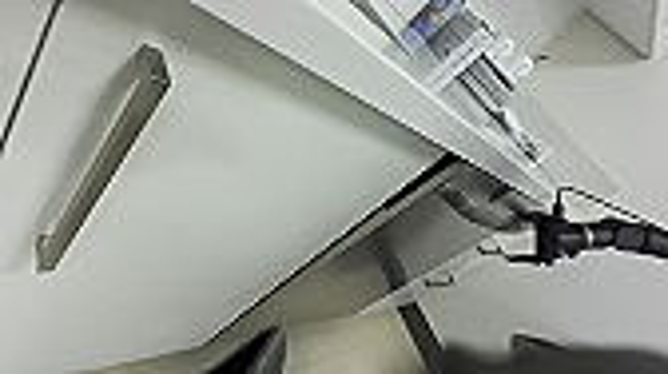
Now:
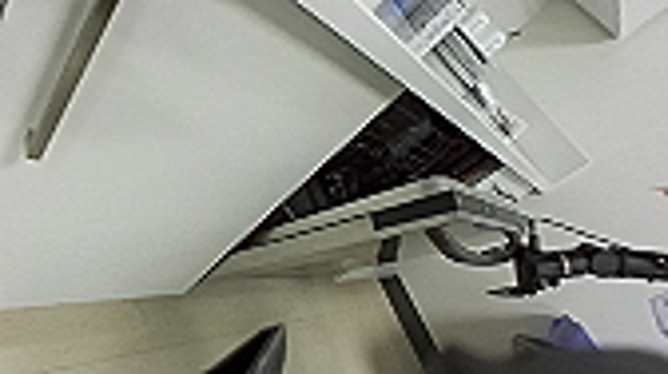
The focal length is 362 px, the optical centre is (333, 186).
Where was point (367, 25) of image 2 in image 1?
[429, 106]
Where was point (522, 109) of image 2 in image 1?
[547, 132]
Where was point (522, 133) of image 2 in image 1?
[547, 156]
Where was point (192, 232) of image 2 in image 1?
[214, 297]
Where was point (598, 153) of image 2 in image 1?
[630, 180]
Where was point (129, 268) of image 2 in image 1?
[145, 334]
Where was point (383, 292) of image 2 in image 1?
[403, 324]
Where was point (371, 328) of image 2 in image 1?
[392, 363]
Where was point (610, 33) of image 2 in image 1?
[640, 54]
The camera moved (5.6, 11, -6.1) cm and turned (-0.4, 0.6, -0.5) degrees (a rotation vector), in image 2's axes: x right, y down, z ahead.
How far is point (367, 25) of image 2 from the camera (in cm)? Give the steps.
Match in image 1: (429, 106)
Lens distortion: small
Corrected for the turn = (429, 106) rotated by (0.4, -0.6, 0.5) degrees = (426, 104)
Disparity in y = 104 - 25 = 79 px
Pixels from centre = 104 - 186 = -82 px
Depth = (focal length * move down - pixels from centre * move ahead) / disparity = (362 * 11 - (-82) * (-6.1)) / 79 = (3982 - 500.2) / 79 = 3481.8 / 79 = 44.1 cm
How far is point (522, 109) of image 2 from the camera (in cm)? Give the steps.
Match in image 1: (547, 132)
Lens distortion: small
Corrected for the turn = (547, 132) rotated by (0.4, -0.6, 0.5) degrees = (543, 132)
Disparity in y = 132 - 109 = 23 px
Pixels from centre = 132 - 186 = -54 px
Depth = (focal length * move down - pixels from centre * move ahead) / disparity = (362 * 11 - (-54) * (-6.1)) / 23 = (3982 - 329.4) / 23 = 3652.6 / 23 = 158.8 cm
